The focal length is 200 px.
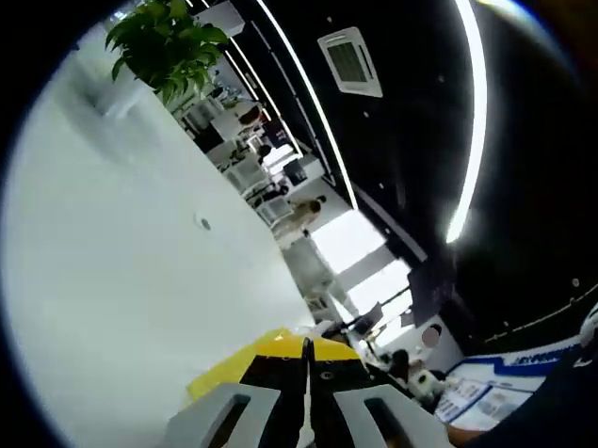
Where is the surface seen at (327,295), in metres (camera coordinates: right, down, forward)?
(0.350, 0.884, 2.359)

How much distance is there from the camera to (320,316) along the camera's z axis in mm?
2163

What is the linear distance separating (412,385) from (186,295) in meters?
0.51

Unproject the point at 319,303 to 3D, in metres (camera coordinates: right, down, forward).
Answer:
(0.259, 1.006, 2.378)

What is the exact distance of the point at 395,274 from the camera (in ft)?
14.83

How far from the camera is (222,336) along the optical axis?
0.30 m

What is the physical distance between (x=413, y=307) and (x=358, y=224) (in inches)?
196.96

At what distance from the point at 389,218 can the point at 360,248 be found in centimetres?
129.0

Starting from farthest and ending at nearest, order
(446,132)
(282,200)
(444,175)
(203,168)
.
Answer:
(282,200) → (444,175) → (446,132) → (203,168)

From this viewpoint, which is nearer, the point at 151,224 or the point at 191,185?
the point at 151,224

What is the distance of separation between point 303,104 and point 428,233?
434.0cm

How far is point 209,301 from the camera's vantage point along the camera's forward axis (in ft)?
1.11

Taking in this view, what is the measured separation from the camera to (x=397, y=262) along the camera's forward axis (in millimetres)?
4678

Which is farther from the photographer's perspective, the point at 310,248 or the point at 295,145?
the point at 295,145

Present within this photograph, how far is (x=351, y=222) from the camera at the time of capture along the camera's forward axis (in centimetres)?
591.5

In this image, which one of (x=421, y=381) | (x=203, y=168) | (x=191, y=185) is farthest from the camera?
(x=203, y=168)

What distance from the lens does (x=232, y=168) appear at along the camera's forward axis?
2.50m

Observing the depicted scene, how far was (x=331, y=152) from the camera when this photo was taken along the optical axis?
5612 mm

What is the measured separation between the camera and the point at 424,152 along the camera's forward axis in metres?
2.15

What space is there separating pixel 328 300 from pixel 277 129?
109.17 inches

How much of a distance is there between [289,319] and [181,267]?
0.46 m

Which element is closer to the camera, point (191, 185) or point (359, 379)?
point (359, 379)

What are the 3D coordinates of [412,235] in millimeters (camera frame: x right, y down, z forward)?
(2485, 210, 3851)
